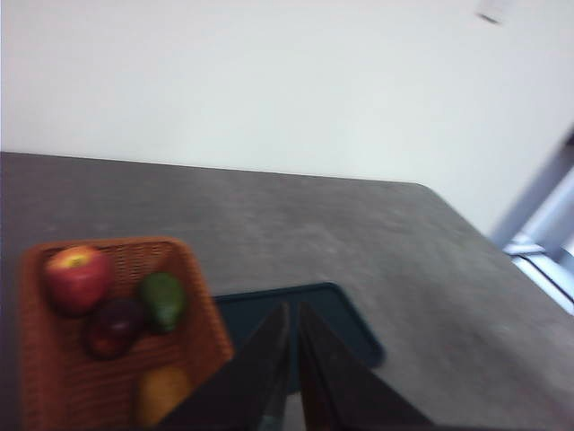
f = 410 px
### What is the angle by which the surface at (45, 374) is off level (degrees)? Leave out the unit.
66

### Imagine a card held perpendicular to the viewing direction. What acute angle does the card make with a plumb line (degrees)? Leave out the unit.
31

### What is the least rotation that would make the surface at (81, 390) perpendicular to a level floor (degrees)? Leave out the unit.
89

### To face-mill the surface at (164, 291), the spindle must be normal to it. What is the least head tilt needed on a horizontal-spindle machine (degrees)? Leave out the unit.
81

